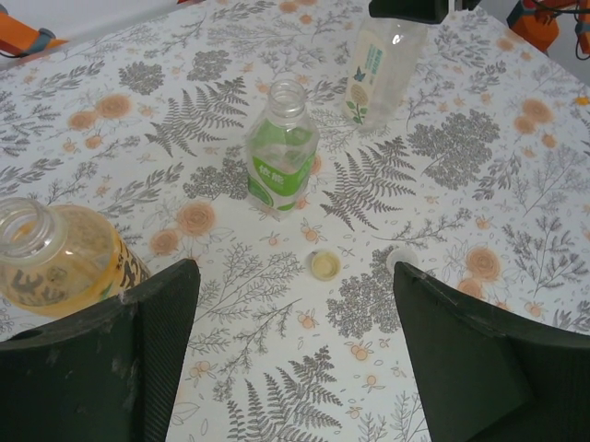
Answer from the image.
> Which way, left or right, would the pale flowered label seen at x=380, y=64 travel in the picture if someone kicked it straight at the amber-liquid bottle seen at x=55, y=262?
Left.
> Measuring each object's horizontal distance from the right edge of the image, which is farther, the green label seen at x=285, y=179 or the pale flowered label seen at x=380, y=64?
The green label.
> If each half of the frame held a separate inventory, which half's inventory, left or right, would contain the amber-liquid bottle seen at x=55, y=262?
Left.
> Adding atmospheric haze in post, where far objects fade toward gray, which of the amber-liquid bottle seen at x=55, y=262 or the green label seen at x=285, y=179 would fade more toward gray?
The green label.
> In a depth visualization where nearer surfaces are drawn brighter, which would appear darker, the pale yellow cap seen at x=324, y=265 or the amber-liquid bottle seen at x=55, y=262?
The pale yellow cap.
